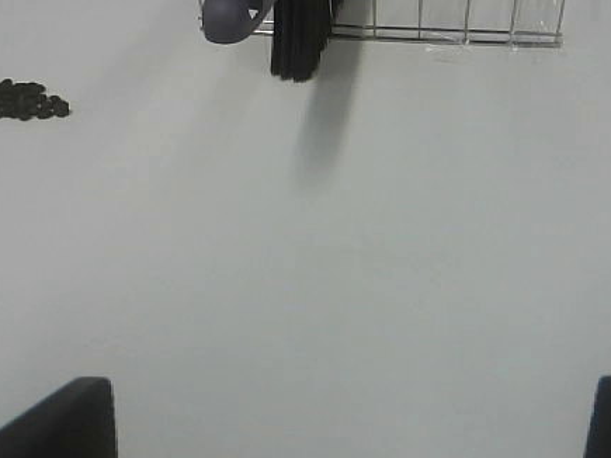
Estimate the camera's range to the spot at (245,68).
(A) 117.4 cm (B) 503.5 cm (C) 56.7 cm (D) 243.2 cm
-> C
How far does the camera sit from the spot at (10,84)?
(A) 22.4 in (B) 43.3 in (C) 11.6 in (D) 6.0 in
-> A
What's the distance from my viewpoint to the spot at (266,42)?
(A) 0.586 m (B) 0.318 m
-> A
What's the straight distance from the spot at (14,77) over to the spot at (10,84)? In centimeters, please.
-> 0.9 cm
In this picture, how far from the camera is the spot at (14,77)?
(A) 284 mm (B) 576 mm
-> B
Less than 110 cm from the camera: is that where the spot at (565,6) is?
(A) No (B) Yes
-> B
